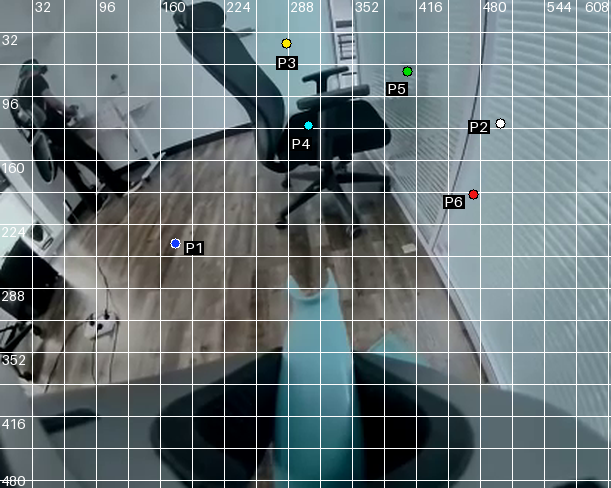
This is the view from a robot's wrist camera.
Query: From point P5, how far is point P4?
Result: 50.0 cm.
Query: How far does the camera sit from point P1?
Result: 133.7 cm.
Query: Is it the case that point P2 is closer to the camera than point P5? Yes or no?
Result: Yes.
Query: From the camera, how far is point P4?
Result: 96.7 cm.
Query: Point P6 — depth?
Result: 55.8 cm.
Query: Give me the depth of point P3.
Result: 176.6 cm.
